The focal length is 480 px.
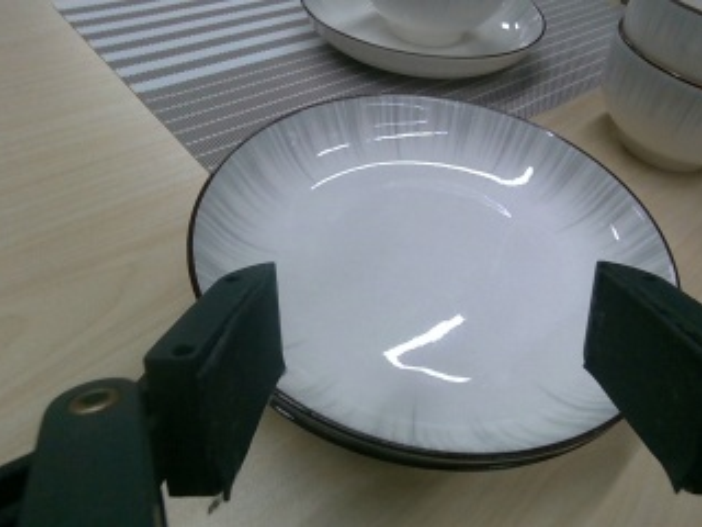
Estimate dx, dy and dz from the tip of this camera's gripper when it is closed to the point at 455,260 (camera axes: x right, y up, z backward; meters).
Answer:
(0.028, 0.009, -0.099)

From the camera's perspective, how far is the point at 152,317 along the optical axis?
19.6 cm

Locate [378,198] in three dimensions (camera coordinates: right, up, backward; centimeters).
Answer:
(1.4, 3.1, -22.9)

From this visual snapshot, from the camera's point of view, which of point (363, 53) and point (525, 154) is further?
point (363, 53)

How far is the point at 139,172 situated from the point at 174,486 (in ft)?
0.704

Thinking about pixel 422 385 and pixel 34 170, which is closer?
pixel 422 385

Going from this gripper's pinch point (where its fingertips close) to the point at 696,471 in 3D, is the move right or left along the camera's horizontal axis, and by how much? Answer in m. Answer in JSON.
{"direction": "right", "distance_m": 0.032}

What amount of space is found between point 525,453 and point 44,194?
239 millimetres

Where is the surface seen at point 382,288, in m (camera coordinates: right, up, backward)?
(0.014, -0.011, -0.199)

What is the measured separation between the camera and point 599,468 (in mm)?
160

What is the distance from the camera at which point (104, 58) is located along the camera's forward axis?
32.6 cm

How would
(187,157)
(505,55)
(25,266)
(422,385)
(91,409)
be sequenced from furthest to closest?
(505,55)
(187,157)
(25,266)
(422,385)
(91,409)

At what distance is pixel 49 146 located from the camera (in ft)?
0.861

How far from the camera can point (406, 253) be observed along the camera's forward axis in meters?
0.212

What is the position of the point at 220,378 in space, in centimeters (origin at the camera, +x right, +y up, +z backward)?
(-1.9, -1.7, -7.2)

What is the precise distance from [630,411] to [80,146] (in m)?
0.280

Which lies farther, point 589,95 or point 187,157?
point 589,95

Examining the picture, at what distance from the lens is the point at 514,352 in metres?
0.182

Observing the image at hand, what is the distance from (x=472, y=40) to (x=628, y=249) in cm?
24.2

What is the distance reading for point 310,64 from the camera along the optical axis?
1.105 ft

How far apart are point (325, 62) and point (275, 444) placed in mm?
270

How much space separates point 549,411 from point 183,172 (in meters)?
0.207

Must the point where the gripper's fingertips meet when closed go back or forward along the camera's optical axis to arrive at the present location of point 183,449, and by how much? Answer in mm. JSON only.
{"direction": "back", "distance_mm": 43}

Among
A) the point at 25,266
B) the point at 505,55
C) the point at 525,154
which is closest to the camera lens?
the point at 25,266

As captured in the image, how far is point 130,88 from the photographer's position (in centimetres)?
30.5

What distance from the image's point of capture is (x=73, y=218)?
230mm

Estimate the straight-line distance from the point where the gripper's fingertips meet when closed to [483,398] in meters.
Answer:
0.074
